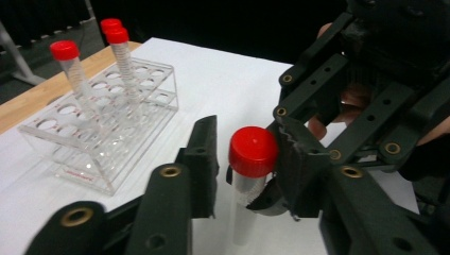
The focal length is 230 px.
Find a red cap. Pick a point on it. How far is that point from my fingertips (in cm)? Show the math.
Where the fingertips would meet: pixel (244, 143), depth ≈ 11.4 cm
Red cap: pixel (254, 147), depth ≈ 9.5 cm
Ahead = object depth - fingertip depth = 9.5 - 11.4 = -1.9 cm
Right of the fingertips ≈ 0.2 cm
Down from the fingertips ≈ 0.0 cm
Distance = √(ahead² + right² + down²) = √((-1.9)² + 0.2² + 0.0²) = 1.9 cm
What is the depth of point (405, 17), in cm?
10.1
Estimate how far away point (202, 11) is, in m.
1.043
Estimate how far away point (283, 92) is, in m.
0.142
